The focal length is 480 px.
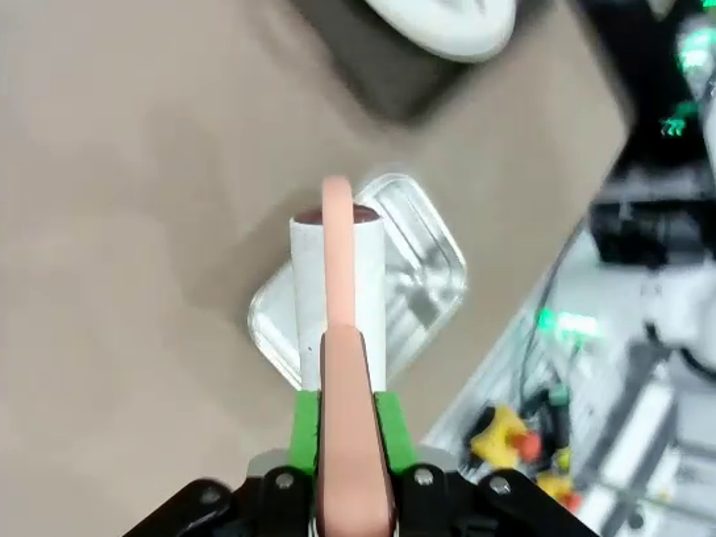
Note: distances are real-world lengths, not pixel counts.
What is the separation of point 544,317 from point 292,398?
0.54 metres

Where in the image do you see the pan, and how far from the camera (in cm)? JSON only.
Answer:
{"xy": [431, 266], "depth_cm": 44.5}

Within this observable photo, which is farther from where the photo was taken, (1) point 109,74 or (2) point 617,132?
(2) point 617,132

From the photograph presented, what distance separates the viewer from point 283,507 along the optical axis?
0.09 meters

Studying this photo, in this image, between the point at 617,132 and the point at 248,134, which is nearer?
the point at 248,134

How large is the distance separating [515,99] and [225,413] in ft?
1.56

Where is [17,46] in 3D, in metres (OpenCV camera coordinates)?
(-0.256, -0.173, 0.270)

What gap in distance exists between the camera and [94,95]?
12.05 inches

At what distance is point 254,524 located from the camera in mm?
96

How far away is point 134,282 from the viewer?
12.84 inches

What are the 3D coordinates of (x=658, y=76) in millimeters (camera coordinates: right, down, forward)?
(989, -640, 1269)

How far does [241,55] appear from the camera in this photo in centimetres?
36.7

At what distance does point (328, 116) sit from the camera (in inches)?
16.14

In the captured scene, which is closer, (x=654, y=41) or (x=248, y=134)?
(x=248, y=134)

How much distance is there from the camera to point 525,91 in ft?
1.82

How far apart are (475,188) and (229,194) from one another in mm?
267

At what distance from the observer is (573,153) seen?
606 mm

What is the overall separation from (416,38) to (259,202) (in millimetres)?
226

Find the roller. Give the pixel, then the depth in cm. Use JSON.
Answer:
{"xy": [338, 291], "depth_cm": 17.0}
